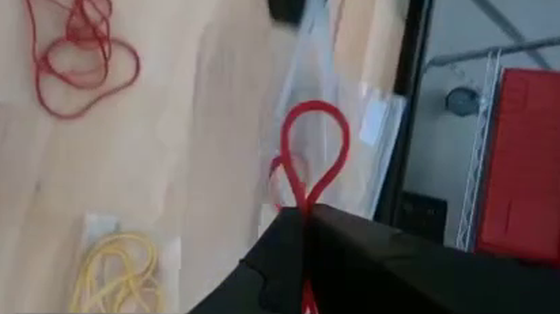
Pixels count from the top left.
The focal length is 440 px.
<question>Compare the depth of the point at (x=517, y=199) and the point at (x=215, y=72); which is closer to the camera?</question>
<answer>the point at (x=215, y=72)</answer>
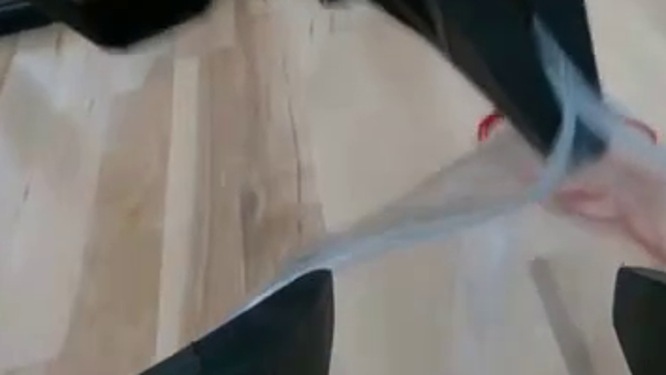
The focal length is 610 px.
<question>Compare the depth of the point at (x=411, y=164) and the point at (x=414, y=347); which is closer to the camera?</question>
<answer>the point at (x=414, y=347)</answer>
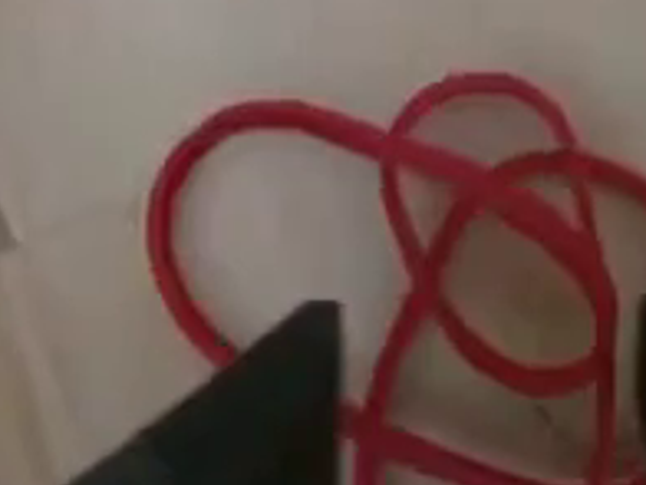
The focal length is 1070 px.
<question>Compare the depth of the point at (x=130, y=480) and the point at (x=90, y=113); which is closer to the camera?</question>
<answer>the point at (x=130, y=480)</answer>
